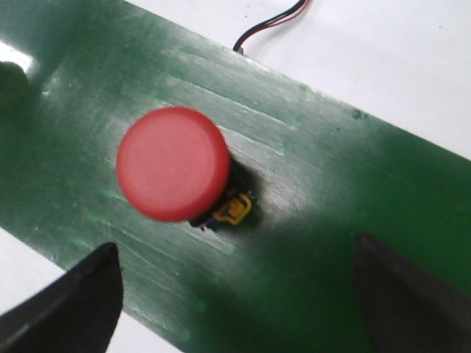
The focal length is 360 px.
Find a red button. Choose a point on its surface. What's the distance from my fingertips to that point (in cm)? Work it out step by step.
Where the fingertips would meet: at (242, 267), depth ≈ 11.7 cm
Red button: at (172, 161), depth ≈ 11.7 cm
Forward = object depth − fingertip depth = 11.7 − 11.7 = 0.0 cm
Right of the fingertips ≈ -2.3 cm
Down from the fingertips ≈ -3.4 cm
Total distance = √(forward² + right² + down²) = √(0.0² + (-2.3)² + (-3.4)²) = 4.1 cm
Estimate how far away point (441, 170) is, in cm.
17.5
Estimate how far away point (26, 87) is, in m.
0.214
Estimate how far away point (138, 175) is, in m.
0.118
